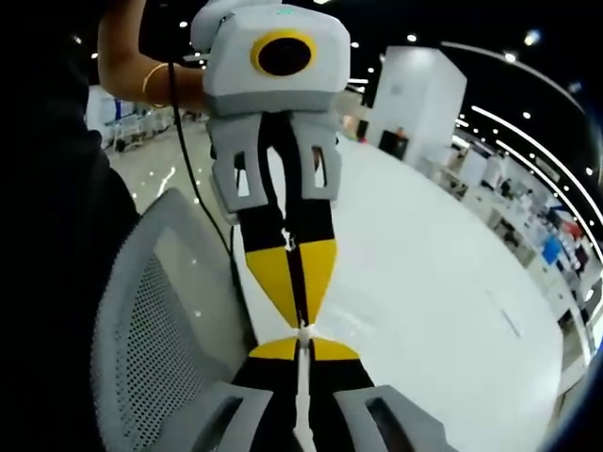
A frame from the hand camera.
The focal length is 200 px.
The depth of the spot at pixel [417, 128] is 1794 mm.
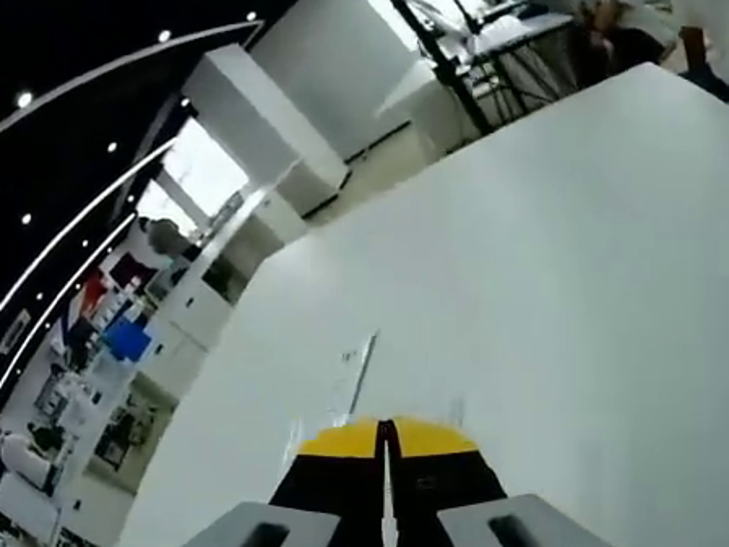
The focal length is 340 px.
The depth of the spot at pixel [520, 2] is 1081 mm.
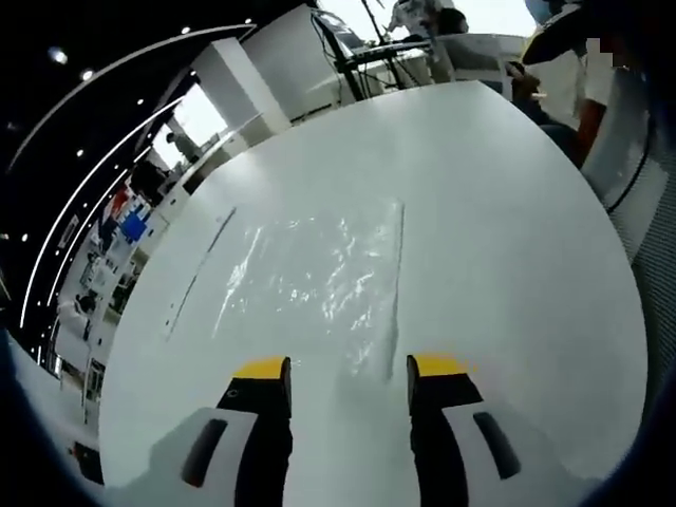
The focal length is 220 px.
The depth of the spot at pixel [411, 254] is 185 mm.
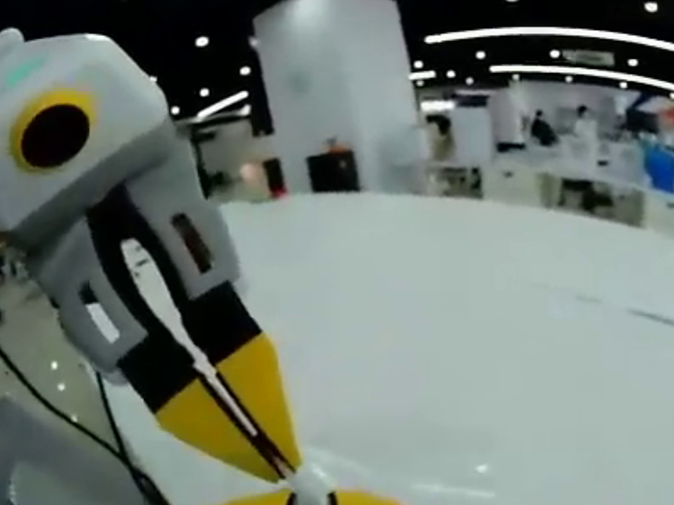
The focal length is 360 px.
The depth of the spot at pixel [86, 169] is 97 mm.
